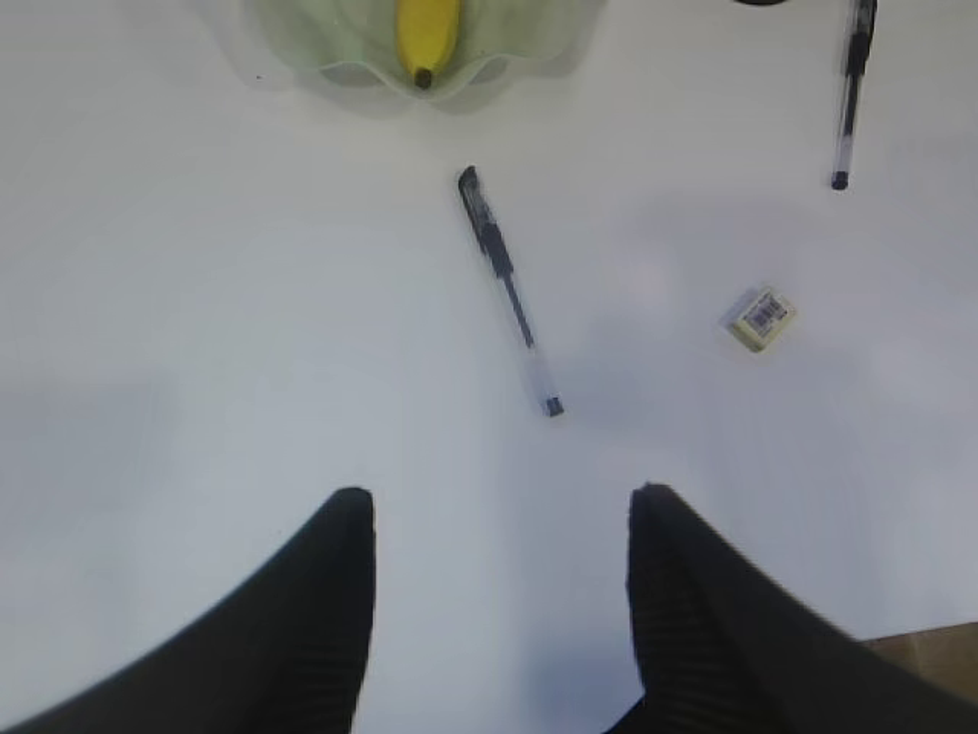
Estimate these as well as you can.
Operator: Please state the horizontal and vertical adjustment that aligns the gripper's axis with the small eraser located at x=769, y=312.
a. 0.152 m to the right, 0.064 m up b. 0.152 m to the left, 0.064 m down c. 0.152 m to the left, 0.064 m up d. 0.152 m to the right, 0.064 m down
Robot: d.
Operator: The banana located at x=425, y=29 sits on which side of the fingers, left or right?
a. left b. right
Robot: a.
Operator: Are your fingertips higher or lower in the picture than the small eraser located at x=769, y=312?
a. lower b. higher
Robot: a.
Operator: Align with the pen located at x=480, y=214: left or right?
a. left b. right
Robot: a.
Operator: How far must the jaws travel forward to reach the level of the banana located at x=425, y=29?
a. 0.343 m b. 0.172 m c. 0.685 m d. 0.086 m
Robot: a.
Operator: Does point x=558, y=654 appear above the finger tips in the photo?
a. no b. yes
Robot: a.
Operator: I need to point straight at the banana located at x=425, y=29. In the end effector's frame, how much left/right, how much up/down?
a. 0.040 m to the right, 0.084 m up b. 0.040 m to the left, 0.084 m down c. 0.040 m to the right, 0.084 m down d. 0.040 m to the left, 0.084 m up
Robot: d.
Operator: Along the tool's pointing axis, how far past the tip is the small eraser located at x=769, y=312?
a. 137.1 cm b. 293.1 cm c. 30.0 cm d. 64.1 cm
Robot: c.
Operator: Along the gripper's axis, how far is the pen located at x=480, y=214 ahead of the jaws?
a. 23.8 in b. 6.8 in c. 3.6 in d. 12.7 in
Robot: d.
